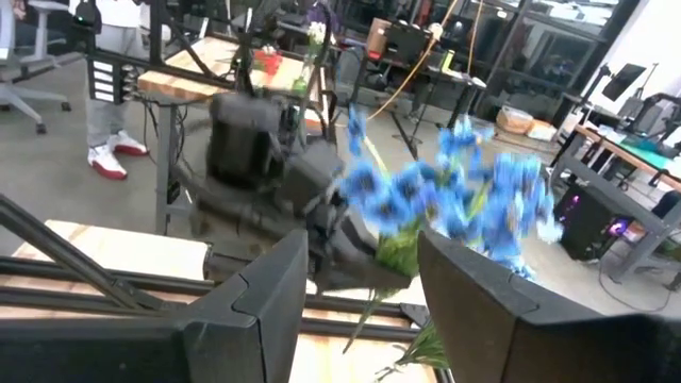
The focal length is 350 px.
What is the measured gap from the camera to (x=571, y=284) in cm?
244.7

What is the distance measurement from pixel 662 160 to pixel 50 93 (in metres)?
4.663

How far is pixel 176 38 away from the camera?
4.854ft

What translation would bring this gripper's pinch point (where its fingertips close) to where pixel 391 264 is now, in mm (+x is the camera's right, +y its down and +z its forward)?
(33, 45, 178)

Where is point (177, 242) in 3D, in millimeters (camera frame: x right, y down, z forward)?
(-318, 107, 679)

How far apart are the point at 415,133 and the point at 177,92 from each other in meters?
3.284

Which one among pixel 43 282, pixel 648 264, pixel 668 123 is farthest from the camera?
pixel 668 123

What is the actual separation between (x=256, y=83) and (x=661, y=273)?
3.506 m

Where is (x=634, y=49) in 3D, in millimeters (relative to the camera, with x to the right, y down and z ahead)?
(3844, -1788, 4437)

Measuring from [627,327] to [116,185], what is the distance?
236.7 cm

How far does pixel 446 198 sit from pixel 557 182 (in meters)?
3.930

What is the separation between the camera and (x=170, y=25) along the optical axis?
55.57 inches

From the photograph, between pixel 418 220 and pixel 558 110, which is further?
pixel 558 110

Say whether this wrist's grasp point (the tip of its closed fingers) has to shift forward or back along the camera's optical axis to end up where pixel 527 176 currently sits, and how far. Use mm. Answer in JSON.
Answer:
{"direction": "forward", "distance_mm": 125}

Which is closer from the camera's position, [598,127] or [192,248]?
[192,248]

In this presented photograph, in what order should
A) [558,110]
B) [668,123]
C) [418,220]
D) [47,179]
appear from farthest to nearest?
[558,110] → [668,123] → [47,179] → [418,220]

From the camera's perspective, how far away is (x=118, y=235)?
0.653 metres

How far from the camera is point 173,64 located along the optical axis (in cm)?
146.6

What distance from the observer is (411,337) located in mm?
627

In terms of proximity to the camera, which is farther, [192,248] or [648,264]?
[648,264]

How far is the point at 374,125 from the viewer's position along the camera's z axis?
13.491 ft

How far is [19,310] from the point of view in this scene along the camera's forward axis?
1.621 feet

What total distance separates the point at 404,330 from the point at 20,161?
2.380 m

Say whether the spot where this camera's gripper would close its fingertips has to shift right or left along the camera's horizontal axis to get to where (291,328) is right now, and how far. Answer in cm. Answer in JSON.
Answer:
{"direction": "left", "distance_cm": 2.2}

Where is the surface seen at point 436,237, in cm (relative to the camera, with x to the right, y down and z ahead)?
(2.8, 1.4, 9.8)

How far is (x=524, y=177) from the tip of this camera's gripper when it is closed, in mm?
173

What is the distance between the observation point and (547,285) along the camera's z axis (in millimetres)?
2359
